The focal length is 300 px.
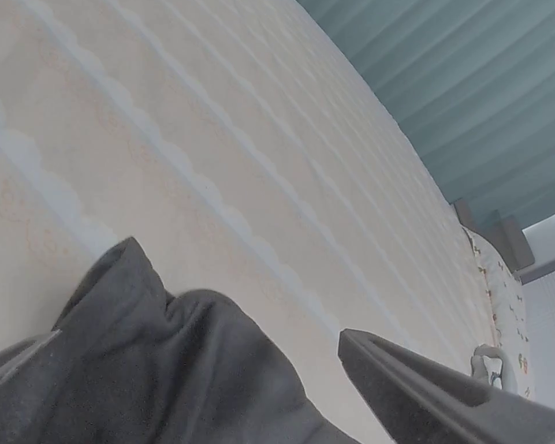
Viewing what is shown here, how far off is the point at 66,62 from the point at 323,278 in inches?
9.50

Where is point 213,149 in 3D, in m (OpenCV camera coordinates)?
(-0.044, -0.051, 0.206)

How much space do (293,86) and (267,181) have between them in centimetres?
21.4

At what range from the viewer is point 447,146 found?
1351mm

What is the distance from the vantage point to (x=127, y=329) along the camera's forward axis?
0.105 m

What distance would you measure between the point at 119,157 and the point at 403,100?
4.582 feet

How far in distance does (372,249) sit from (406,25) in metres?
1.172

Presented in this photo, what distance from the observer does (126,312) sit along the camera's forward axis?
10.5 cm

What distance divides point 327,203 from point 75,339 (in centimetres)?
25.9

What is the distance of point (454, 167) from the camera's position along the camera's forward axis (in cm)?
140.7

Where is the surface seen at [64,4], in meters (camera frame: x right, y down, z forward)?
(-0.144, -0.156, 0.142)

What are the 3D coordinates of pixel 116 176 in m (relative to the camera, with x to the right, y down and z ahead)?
(-0.082, -0.023, 0.137)

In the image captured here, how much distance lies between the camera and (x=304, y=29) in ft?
2.174

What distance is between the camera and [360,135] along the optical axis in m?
0.535

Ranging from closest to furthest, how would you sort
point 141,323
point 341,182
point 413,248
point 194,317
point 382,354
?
point 382,354 < point 141,323 < point 194,317 < point 341,182 < point 413,248

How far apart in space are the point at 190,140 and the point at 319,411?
202 mm

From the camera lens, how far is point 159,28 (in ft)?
0.706

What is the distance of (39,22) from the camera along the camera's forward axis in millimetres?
123

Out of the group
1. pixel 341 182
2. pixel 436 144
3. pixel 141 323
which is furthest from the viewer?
pixel 436 144

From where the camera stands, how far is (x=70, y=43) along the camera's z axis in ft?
0.452

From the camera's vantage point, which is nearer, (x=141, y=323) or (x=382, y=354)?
(x=382, y=354)

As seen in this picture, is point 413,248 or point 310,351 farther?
point 413,248
